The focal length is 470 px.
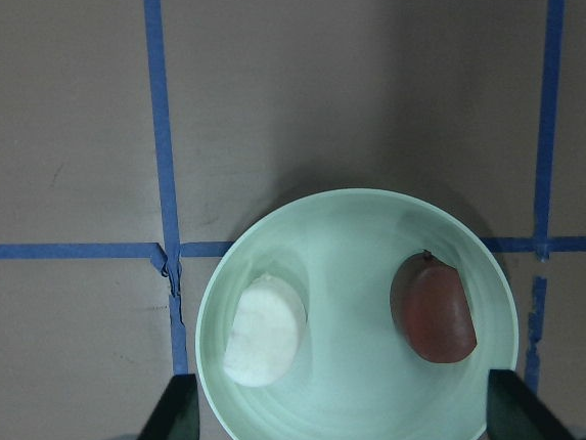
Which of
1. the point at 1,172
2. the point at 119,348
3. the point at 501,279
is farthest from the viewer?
the point at 119,348

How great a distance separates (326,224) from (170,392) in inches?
7.02

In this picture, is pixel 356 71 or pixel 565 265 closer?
pixel 356 71

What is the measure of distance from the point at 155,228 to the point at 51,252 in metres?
0.071

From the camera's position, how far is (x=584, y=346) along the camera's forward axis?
1.044 feet

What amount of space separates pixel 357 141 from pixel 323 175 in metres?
0.030

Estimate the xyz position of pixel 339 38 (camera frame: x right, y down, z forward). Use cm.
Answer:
(2.8, -10.9, 28.3)

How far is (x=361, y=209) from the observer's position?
0.950 ft

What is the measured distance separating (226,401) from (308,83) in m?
0.209

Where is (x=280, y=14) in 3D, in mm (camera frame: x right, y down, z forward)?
(-7, -122, 281)

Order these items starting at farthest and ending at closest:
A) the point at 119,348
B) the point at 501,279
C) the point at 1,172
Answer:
the point at 119,348 → the point at 1,172 → the point at 501,279

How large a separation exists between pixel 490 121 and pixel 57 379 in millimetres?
334

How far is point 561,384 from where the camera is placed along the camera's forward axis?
32.4 centimetres

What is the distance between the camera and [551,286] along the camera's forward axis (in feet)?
1.018

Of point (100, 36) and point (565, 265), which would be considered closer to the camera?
point (100, 36)

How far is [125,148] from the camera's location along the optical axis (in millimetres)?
298

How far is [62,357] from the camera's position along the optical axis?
32.7 centimetres

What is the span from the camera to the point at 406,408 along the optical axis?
0.323 m

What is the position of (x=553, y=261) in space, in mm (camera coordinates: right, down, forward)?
(170, 27, 307)

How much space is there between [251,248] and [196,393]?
0.491ft

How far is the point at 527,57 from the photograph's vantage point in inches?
11.11

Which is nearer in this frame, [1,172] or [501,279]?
[501,279]

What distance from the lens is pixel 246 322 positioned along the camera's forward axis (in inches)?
10.98
